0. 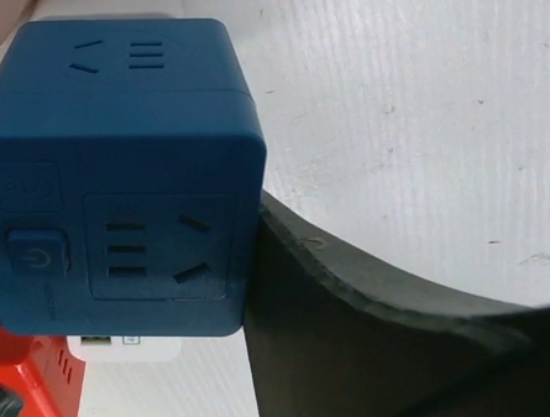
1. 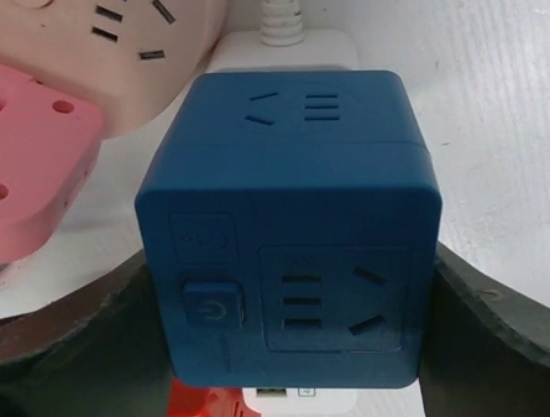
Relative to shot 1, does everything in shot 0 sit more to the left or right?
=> left
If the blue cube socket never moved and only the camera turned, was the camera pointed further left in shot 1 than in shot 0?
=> yes
